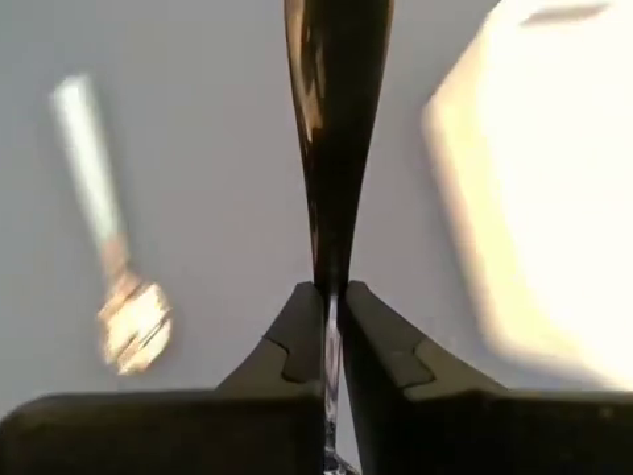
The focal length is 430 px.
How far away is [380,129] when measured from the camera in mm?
282

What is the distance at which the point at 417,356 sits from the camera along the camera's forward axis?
70 millimetres

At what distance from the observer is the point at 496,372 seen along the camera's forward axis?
0.871 ft

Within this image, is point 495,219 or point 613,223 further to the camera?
point 613,223

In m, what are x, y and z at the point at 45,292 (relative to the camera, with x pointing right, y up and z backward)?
(-0.142, -0.029, -0.214)

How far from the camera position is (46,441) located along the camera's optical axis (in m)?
0.035

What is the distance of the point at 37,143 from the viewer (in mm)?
228

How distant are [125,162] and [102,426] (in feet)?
0.755

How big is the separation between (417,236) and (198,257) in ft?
0.437

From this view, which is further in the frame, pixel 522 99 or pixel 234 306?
pixel 522 99

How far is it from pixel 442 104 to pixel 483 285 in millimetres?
109

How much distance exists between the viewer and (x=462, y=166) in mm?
248

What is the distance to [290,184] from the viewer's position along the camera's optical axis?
25.9 centimetres

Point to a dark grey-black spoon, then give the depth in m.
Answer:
(335, 132), 0.083 m

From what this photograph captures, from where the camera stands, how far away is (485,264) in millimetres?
250

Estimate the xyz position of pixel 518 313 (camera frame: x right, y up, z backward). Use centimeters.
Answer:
(10.7, -4.0, -23.6)

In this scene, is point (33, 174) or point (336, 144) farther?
point (33, 174)

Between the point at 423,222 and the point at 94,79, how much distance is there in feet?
0.712
